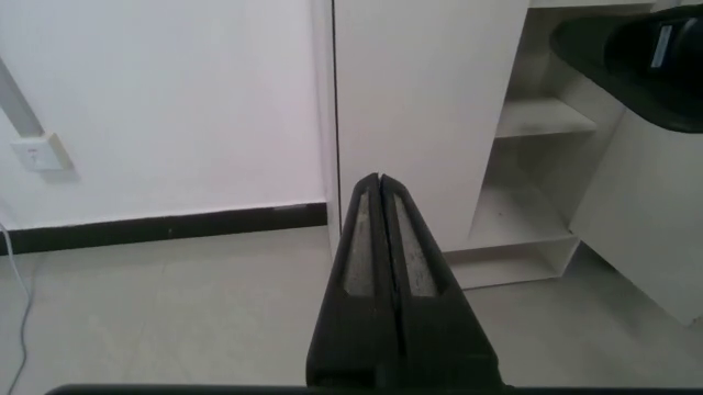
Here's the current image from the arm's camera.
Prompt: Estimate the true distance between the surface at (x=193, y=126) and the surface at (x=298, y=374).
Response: About 508 mm, straight-line.

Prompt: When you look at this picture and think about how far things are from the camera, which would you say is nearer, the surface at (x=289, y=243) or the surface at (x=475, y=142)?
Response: The surface at (x=475, y=142), by the look of it.

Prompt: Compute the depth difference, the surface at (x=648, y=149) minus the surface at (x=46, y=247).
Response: My estimate is -249 mm.

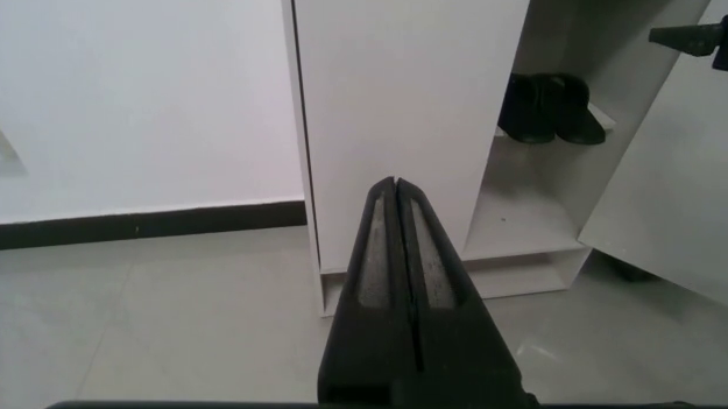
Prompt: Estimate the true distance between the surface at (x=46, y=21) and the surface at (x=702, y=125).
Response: About 905 mm, straight-line.

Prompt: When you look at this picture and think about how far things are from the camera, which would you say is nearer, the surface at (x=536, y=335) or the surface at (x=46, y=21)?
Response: The surface at (x=46, y=21), by the look of it.

